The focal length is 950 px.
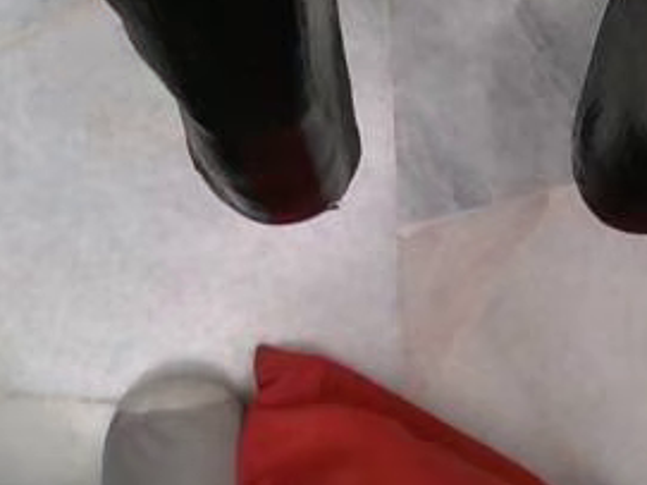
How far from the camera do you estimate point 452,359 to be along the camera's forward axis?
61.5 cm

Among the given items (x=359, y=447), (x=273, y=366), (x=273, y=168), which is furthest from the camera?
(x=273, y=366)

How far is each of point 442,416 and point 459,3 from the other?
10.55 inches

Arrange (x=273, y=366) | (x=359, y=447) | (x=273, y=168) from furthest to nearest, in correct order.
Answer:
1. (x=273, y=366)
2. (x=359, y=447)
3. (x=273, y=168)

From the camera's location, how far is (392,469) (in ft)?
1.603

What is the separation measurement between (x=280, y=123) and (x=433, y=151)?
0.538 meters

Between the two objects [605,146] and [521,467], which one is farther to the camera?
[521,467]

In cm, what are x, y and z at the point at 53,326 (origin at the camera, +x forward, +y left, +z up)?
(59.7, 15.9, -5.0)

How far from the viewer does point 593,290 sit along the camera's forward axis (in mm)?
622

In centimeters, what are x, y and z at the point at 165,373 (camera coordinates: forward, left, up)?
(60.5, 9.5, -8.1)

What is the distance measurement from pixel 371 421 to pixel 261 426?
6.6cm

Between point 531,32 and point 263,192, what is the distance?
55.6 centimetres

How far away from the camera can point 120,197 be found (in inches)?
23.45

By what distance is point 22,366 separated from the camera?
597 mm

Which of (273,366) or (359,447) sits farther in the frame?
(273,366)

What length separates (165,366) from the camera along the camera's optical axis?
604 mm

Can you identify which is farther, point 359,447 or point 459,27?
point 459,27

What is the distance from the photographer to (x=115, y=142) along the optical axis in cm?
59.3

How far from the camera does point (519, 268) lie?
0.616 m

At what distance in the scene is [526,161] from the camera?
2.010 ft

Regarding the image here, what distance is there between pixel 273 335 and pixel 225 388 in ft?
0.147

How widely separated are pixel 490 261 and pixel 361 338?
9.7 cm

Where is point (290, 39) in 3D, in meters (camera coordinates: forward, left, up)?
(0.068, 0.002, 0.014)
